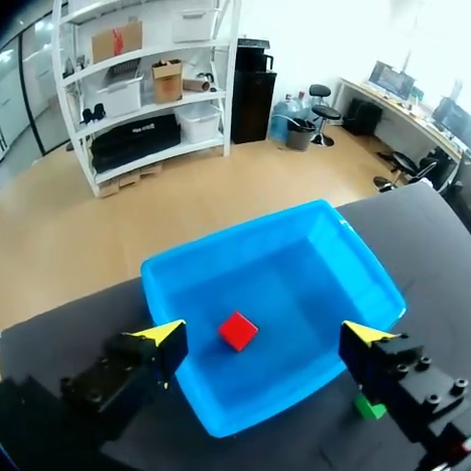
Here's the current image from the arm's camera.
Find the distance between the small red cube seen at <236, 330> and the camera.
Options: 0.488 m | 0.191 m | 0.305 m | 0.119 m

0.191 m

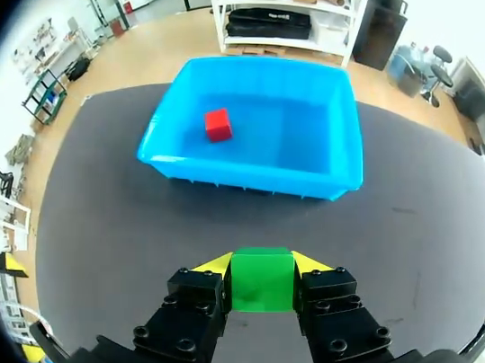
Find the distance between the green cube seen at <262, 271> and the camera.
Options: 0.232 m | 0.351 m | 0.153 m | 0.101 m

0.101 m

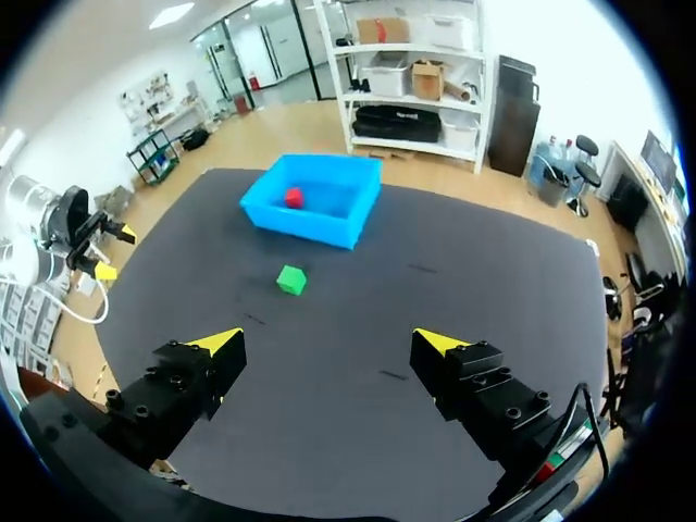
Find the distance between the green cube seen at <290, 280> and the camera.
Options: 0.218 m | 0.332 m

0.332 m

